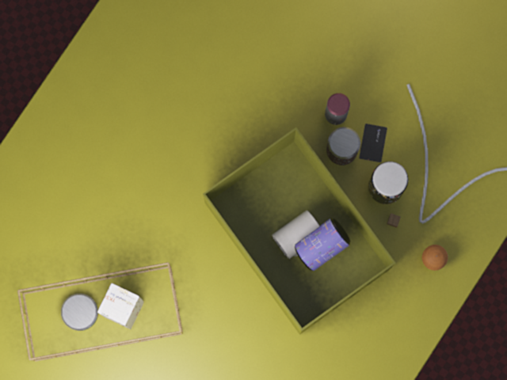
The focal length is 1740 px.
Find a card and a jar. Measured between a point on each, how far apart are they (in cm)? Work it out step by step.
Card: at (373, 142), depth ≈ 409.9 cm
Jar: at (387, 183), depth ≈ 394.3 cm
Difference across the image ≈ 9.8 cm
Depth difference = 409.9 − 394.3 = 15.6 cm
Total distance = √(difference across the image² + depth difference²) = √(9.8² + 15.6²) = 18.4 cm
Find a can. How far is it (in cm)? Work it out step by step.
Pixel: (337, 108)
Edges: (327, 106), (348, 111)
Size in pixels = √((348 − 327)² + (111 − 106)²) = 22 px
True size ≈ 5.1 cm
Distance = focal length × true size / size in pixels = 1740 × 5.1 / 22 = 403.4 cm
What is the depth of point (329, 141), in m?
3.989
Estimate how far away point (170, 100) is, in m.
4.113
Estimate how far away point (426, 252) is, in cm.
401.9
